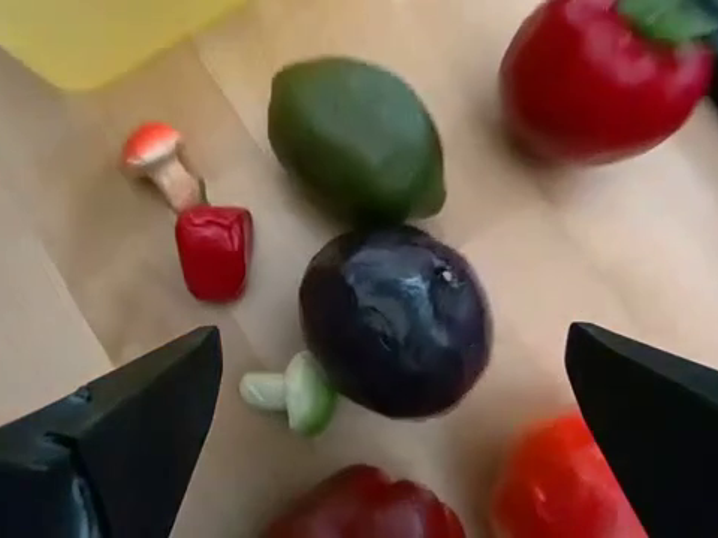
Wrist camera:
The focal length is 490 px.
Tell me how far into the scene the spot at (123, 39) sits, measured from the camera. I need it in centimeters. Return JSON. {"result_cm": 18.8}
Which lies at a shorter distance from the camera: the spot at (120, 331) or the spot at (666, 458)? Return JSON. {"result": "spot at (666, 458)"}
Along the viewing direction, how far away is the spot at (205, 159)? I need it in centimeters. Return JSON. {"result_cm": 20.7}
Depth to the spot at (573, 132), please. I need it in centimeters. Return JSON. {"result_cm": 18.4}
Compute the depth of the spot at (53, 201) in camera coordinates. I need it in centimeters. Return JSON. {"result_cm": 19.5}
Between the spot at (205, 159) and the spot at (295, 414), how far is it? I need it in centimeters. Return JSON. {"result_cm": 11.4}
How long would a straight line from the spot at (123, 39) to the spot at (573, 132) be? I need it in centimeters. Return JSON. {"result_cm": 17.9}
